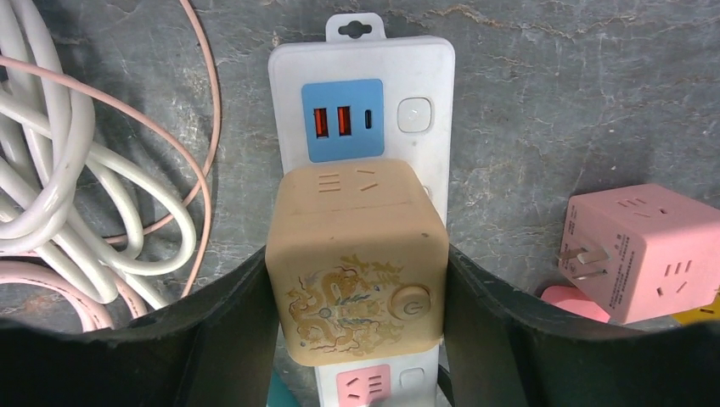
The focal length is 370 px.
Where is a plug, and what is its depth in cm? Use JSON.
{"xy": [641, 235], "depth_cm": 18.6}
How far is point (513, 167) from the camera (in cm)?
21.8
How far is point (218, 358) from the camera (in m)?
0.079
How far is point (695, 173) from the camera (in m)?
0.246
